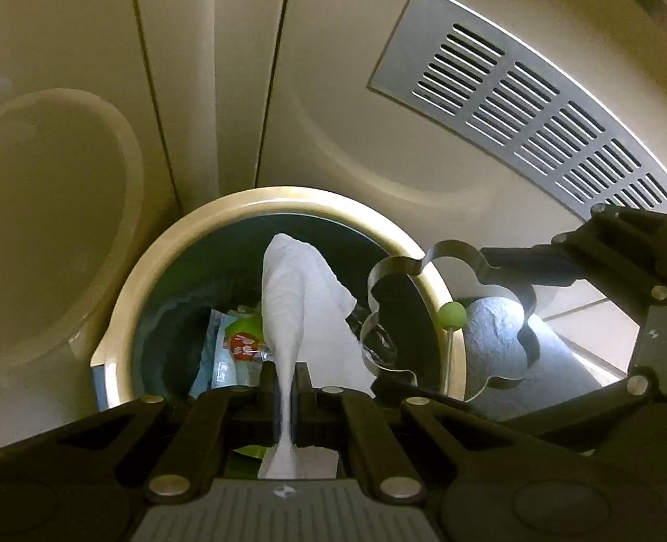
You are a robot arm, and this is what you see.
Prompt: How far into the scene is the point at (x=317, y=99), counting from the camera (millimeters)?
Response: 253 mm.

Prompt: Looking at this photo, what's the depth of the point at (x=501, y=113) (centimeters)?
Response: 20.5 cm.

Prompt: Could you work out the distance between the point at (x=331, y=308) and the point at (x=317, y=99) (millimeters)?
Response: 151 mm.

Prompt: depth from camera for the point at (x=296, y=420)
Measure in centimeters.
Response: 10.1 cm.

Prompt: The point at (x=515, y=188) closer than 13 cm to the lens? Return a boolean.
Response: False

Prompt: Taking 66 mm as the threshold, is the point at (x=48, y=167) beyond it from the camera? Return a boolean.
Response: True

